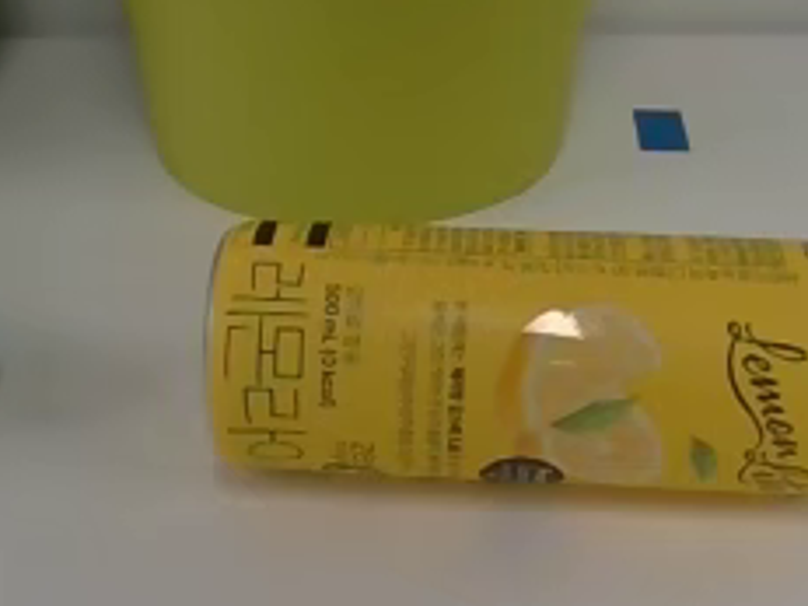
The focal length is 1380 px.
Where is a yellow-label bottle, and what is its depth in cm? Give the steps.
Pixel: (554, 359)
Edges: (628, 485), (640, 236)
Apparent span = sqrt((640 - 628)**2 + (485 - 236)**2) = 249 px
Actual span ~ 6.1 cm
Distance = focal length * actual span / apparent span = 1380 * 6.1 / 249 = 33.8 cm
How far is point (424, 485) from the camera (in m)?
0.365
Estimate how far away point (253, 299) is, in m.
0.331
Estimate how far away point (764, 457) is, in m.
0.328
